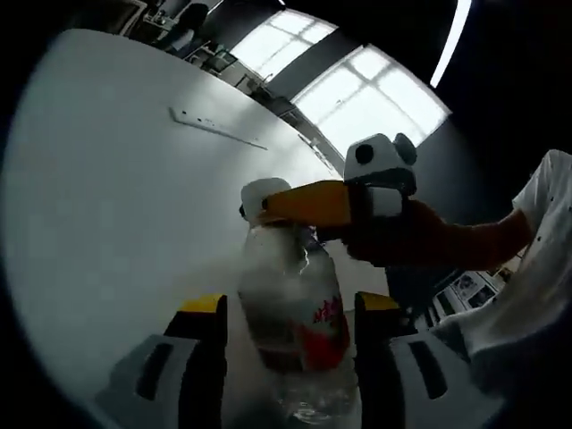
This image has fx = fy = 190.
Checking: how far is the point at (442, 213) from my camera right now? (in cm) 191
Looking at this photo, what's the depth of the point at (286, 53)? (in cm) 253
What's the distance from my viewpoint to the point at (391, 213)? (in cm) 12
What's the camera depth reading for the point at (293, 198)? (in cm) 10
